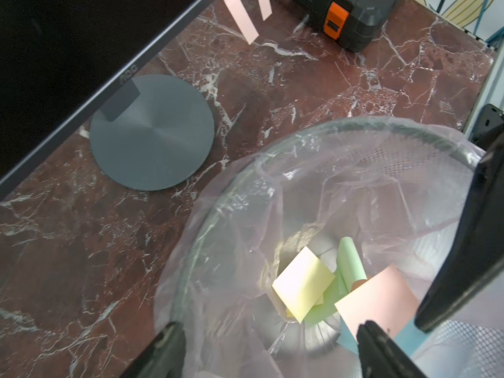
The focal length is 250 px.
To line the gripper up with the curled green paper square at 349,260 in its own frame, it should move 9 cm to the right and 11 cm down.
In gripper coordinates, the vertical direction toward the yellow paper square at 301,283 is down.
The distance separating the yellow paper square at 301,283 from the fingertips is 22 cm.
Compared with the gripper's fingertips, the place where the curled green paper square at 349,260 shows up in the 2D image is higher.
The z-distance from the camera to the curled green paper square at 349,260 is 28 cm.
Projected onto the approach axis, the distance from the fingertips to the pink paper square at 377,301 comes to 11 cm.
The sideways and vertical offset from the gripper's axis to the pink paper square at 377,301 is 11 cm to the right and 12 cm down.
